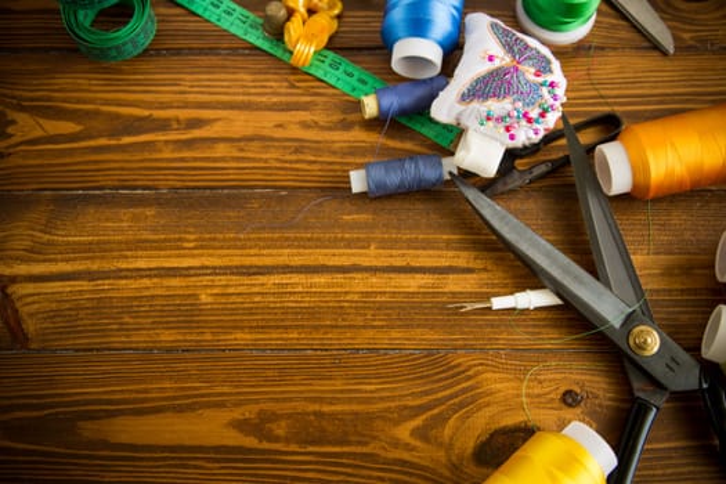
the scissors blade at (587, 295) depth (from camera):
0.525 meters
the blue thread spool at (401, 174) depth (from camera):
0.552 meters
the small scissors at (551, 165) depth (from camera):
0.557 meters
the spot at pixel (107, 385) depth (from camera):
0.550 meters
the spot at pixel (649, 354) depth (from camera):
0.519 meters
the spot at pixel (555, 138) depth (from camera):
0.565 meters
